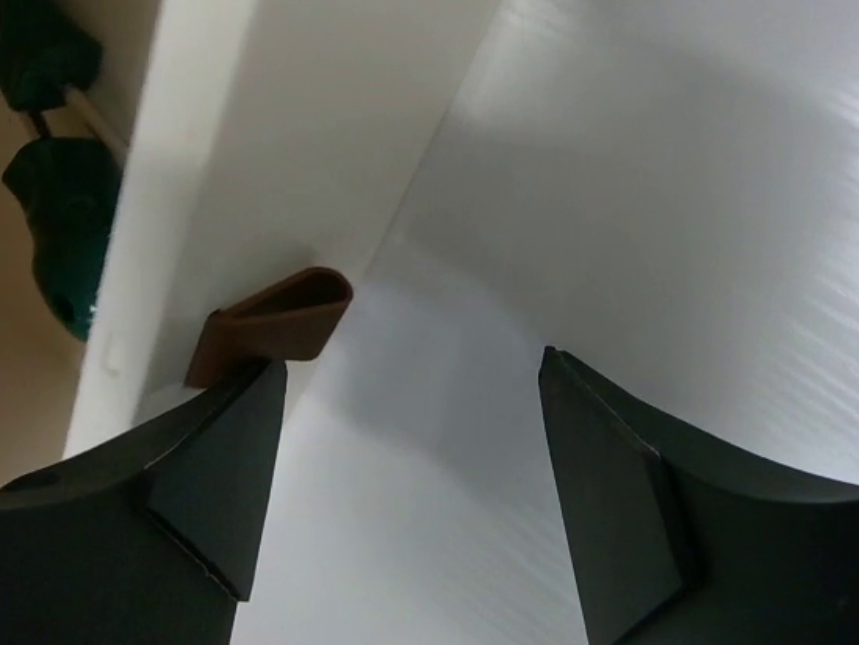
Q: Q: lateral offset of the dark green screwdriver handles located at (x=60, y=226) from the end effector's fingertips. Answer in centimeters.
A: Left by 9.6 centimeters
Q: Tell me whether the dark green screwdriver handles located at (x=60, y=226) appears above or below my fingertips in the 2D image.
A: Above
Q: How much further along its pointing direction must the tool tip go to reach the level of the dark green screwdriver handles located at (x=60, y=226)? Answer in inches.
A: 1.5 inches
